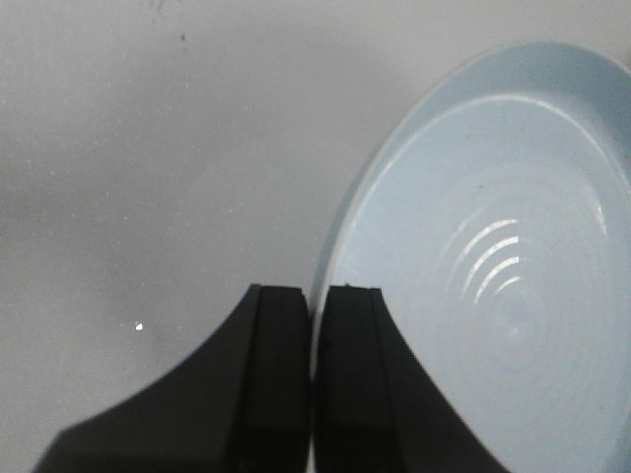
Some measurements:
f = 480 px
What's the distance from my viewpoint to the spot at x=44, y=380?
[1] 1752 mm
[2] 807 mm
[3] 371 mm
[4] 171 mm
[4] 171 mm
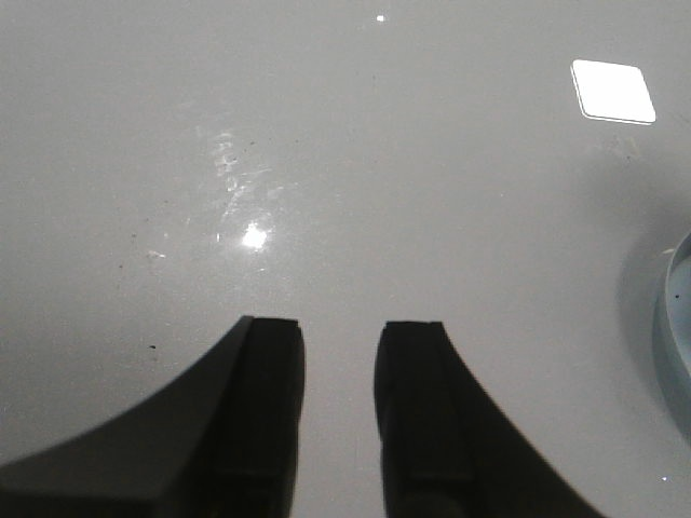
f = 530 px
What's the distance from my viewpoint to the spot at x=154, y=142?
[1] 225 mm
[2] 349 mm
[2] 349 mm
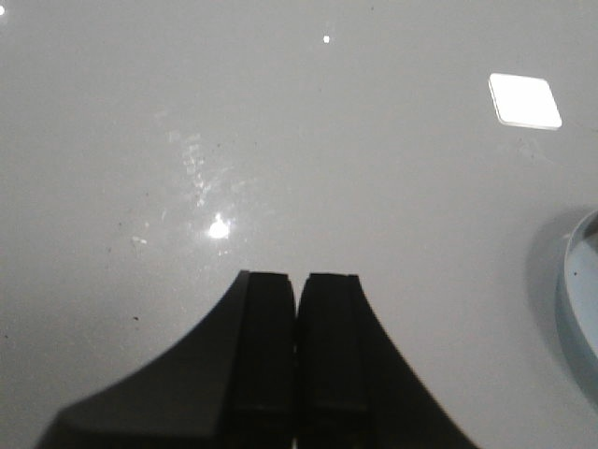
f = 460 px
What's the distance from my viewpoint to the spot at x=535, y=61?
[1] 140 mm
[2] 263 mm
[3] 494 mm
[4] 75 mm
[3] 494 mm
